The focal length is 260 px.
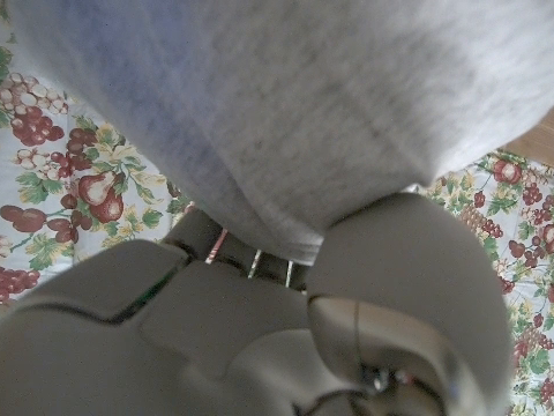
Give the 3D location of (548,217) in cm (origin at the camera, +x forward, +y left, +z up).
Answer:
(65.5, -78.8, -2.6)

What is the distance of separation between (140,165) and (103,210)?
0.346ft

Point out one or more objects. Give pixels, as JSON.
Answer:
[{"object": "shirt", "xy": [322, 91]}]

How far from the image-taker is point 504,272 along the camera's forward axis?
2.138 feet

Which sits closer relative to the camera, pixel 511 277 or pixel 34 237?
pixel 34 237

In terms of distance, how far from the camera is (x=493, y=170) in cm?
61.6

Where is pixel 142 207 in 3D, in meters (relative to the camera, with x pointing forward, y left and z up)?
(0.525, 0.254, 0.000)

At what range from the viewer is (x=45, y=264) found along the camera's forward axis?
0.52 meters

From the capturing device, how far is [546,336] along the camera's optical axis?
0.69 m

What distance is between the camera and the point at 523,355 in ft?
2.24

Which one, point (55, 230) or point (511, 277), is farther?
point (511, 277)

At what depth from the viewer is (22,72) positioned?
0.48 meters

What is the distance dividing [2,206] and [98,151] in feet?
0.53

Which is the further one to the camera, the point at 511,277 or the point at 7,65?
the point at 511,277

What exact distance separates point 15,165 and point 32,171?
2.1 centimetres

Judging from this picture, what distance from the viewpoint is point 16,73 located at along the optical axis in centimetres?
47.4

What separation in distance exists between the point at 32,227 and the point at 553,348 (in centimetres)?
135.4

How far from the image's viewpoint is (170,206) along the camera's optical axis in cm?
52.7
